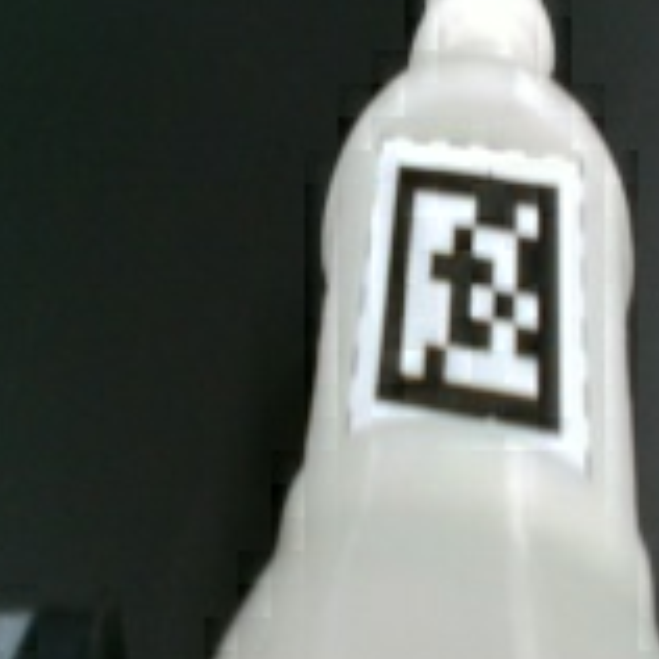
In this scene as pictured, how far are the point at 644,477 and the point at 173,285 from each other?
3.49 inches

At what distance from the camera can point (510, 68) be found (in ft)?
0.280

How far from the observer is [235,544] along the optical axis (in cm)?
11.5

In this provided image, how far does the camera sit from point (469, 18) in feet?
0.329

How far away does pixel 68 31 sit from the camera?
15.1 cm

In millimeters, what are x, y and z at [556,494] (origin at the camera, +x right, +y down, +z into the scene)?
(22, 9, 63)

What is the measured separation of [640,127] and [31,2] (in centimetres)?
13.4

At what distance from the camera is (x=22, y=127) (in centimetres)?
14.6

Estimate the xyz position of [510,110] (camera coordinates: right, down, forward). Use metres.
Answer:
(0.023, -0.016, 0.083)

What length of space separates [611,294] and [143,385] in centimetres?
8.4

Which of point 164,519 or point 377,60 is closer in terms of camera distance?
point 164,519

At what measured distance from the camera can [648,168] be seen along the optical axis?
0.124 meters

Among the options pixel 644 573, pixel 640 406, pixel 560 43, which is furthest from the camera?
pixel 560 43

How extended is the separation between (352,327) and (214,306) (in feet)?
0.189

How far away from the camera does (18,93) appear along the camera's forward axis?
0.487 ft

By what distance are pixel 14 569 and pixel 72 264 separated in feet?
0.113

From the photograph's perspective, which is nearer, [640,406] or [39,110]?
[640,406]

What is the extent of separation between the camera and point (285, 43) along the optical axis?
0.143m

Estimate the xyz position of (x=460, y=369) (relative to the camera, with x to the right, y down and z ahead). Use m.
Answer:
(0.014, 0.002, 0.071)

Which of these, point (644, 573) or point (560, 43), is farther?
point (560, 43)

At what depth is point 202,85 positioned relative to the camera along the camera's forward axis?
143 mm

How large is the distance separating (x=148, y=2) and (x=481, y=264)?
0.336 ft

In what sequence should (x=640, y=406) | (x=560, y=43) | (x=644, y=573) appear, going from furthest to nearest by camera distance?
1. (x=560, y=43)
2. (x=640, y=406)
3. (x=644, y=573)
